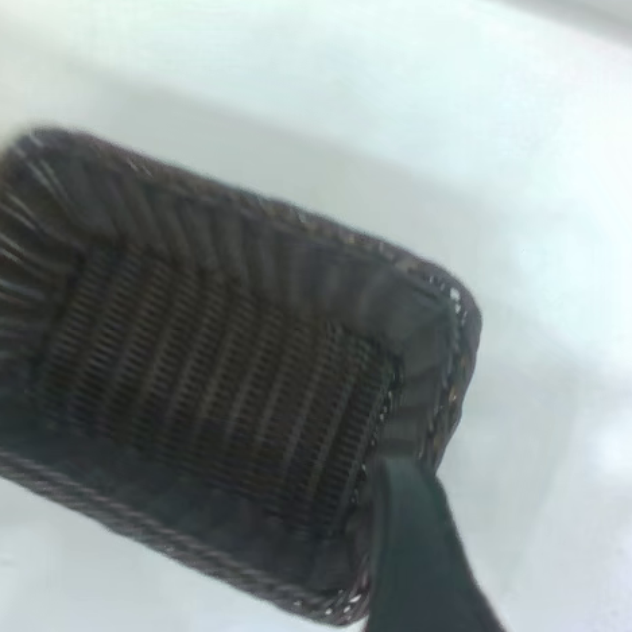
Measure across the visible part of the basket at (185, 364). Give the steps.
Real size ~ 19.0 cm
Opposite edges: (116, 532), (268, 198)
Apparent size = sqrt((268 - 116)**2 + (532 - 198)**2) = 367 px
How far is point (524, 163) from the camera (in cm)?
51.6
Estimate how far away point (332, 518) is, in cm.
49.8
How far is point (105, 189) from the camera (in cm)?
46.9
